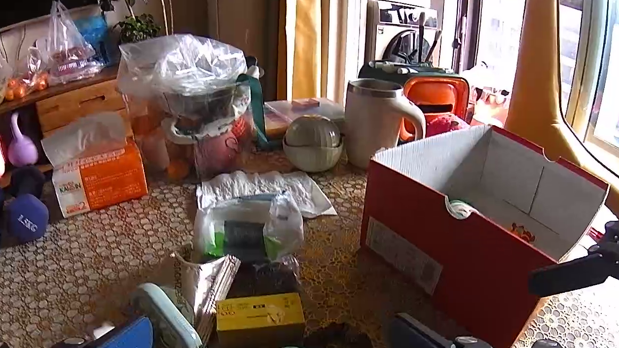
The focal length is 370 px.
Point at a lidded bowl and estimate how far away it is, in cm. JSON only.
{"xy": [315, 140], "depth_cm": 51.5}
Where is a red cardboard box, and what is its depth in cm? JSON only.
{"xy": [403, 245], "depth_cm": 34.7}
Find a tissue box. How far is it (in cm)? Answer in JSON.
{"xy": [100, 178], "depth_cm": 45.7}
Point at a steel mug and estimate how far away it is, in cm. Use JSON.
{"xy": [374, 122], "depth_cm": 51.8}
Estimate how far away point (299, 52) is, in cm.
155.7
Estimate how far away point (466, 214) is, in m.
0.27
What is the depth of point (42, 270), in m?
0.38
